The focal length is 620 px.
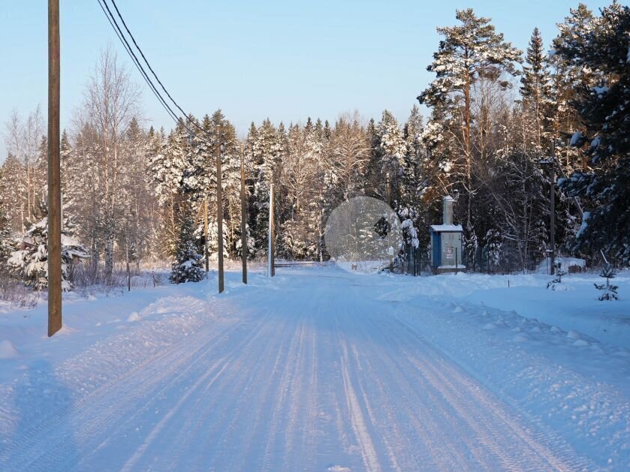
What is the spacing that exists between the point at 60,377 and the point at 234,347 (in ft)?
11.5

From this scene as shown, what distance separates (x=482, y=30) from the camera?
4378 centimetres

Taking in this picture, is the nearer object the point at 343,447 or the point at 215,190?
the point at 343,447

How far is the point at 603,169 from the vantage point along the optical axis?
16.1m

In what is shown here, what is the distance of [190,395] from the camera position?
7.69m

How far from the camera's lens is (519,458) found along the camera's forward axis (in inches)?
211

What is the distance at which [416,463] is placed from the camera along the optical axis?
5203mm

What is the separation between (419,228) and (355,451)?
50.7 metres

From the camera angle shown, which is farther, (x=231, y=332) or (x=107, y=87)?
(x=107, y=87)

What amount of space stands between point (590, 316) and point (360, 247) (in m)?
50.0

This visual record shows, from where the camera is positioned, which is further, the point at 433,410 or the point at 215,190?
the point at 215,190

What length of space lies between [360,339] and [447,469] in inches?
299

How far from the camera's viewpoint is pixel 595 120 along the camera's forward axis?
12.3 metres

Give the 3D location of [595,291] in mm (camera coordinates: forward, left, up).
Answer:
(22973, -10486, -2080)

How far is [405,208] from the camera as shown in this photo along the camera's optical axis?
55.1 meters

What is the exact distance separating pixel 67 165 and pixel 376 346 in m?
41.7

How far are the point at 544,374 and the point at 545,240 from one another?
1492 inches

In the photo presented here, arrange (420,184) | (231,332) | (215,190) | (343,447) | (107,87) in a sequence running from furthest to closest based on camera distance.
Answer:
(215,190) → (420,184) → (107,87) → (231,332) → (343,447)

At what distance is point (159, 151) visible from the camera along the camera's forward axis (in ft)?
237

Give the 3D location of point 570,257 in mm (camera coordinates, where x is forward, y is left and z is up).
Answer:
(36939, -15382, -1267)

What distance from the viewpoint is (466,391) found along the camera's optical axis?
25.9ft

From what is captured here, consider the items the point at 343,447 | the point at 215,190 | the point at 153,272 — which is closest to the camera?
the point at 343,447

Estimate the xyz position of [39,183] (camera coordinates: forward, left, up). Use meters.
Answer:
(52.10, 22.66, 4.37)
